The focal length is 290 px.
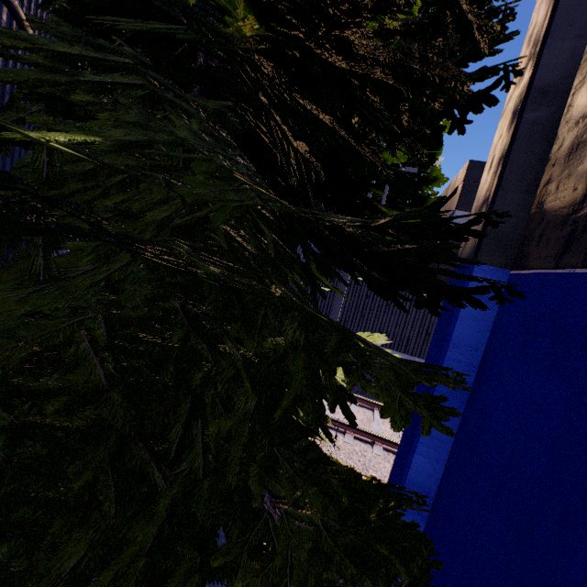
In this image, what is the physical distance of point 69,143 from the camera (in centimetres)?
337

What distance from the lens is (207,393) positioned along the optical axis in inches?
127

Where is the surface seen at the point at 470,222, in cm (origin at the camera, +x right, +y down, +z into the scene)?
(119, -48, 197)

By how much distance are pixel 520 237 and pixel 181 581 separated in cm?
521

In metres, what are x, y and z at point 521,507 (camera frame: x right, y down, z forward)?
(2.03, 1.90, 2.61)

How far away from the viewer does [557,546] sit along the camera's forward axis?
2137mm

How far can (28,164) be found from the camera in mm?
2799

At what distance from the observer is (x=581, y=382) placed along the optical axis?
2.33 m

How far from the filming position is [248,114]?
354cm

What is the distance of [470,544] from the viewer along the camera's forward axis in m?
3.22

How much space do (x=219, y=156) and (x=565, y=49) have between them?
15.7 ft

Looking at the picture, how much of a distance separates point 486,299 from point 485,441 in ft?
6.17

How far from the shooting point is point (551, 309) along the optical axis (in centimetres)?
296

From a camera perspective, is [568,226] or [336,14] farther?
[568,226]

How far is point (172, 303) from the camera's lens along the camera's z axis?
255 centimetres

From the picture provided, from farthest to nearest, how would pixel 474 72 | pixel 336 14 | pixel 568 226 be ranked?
1. pixel 568 226
2. pixel 474 72
3. pixel 336 14

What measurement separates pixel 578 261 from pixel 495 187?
182 cm

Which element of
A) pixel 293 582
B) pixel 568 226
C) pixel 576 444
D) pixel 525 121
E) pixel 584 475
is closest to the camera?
pixel 293 582

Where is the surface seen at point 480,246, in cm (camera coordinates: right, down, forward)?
(266, -67, 419)

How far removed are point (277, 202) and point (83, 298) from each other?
1.78 meters

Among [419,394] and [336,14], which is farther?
[419,394]

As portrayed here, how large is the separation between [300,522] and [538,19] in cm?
697

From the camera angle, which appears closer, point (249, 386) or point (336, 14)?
point (336, 14)
